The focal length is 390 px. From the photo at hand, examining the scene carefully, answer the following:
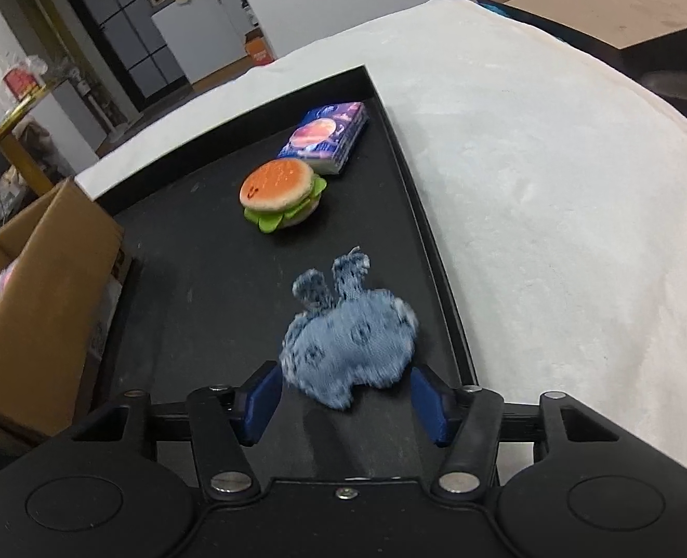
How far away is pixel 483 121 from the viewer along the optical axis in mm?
228

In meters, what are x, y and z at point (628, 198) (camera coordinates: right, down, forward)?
(0.140, -0.039, 0.150)

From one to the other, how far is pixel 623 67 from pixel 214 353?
36.9cm

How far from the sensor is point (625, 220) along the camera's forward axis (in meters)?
0.14

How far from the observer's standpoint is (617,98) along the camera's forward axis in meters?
0.20

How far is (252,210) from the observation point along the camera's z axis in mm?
219

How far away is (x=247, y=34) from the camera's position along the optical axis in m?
1.69

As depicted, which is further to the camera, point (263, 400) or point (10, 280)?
point (10, 280)

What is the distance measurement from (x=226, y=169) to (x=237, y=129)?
0.04 meters

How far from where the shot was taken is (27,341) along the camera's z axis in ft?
0.53

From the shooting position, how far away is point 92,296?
21.8 centimetres

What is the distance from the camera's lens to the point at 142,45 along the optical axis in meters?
2.25

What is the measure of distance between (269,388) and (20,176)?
5.570ft

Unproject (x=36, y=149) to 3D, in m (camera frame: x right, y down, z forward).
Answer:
(-1.226, -0.514, 1.122)

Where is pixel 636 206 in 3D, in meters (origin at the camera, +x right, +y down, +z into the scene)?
(0.141, -0.035, 0.146)

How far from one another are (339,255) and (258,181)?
2.82 inches

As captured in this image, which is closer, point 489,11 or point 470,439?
point 470,439

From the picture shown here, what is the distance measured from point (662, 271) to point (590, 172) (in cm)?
7.0

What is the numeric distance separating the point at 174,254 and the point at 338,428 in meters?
0.19

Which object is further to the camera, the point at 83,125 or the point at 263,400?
the point at 83,125

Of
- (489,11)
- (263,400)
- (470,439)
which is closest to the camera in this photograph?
(470,439)

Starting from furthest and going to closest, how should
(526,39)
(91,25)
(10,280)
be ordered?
1. (91,25)
2. (526,39)
3. (10,280)

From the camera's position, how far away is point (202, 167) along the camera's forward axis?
33.3 centimetres
